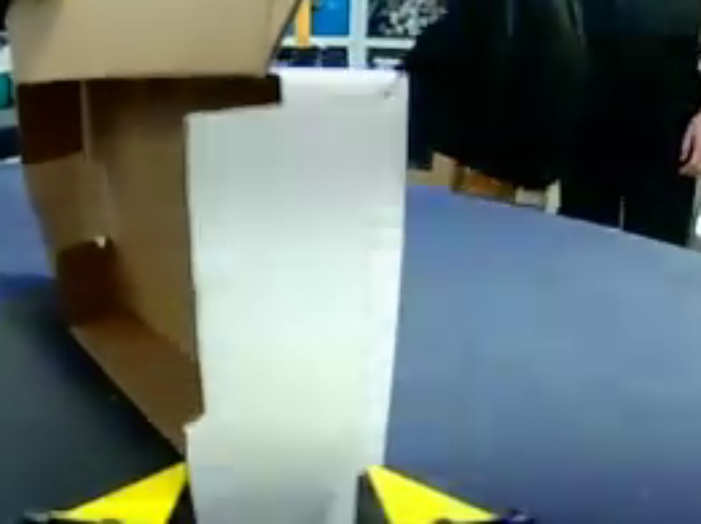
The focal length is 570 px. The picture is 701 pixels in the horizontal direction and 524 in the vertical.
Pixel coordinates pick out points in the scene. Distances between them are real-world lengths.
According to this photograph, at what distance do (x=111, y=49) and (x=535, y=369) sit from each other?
0.252m

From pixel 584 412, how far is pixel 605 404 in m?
0.017

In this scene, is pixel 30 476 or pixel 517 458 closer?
pixel 30 476

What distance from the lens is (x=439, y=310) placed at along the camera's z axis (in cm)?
35.5

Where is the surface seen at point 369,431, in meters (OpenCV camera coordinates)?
(0.005, 0.037, 0.121)

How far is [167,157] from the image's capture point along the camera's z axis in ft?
0.777

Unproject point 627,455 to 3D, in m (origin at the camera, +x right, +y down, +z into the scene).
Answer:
(0.125, 0.085, 0.219)

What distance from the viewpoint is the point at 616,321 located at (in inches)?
14.03

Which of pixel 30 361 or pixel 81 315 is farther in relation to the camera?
pixel 81 315

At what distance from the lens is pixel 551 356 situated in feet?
0.999

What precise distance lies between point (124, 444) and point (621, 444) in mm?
215

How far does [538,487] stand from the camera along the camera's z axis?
0.657 ft

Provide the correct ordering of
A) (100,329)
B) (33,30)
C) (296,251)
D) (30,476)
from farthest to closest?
1. (100,329)
2. (33,30)
3. (30,476)
4. (296,251)

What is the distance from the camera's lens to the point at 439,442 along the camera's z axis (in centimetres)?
22.7

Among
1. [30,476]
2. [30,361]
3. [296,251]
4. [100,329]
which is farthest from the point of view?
[100,329]

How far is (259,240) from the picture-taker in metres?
0.090

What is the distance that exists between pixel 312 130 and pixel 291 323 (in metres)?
0.034

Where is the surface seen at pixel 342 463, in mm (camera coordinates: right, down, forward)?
(-1, 44, 117)

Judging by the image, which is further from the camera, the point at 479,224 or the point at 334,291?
the point at 479,224

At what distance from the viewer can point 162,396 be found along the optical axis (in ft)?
0.747

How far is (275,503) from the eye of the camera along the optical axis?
0.351 ft

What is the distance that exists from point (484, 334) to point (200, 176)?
0.273 metres
